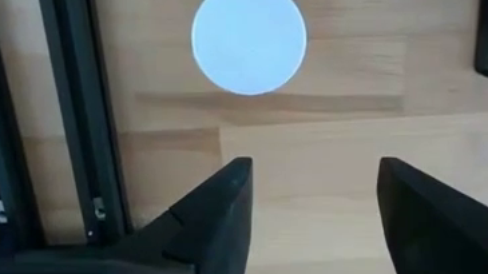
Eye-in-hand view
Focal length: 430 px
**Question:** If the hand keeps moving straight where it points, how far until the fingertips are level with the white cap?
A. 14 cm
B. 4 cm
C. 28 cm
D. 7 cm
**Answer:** D

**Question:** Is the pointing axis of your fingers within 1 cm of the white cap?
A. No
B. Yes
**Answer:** A

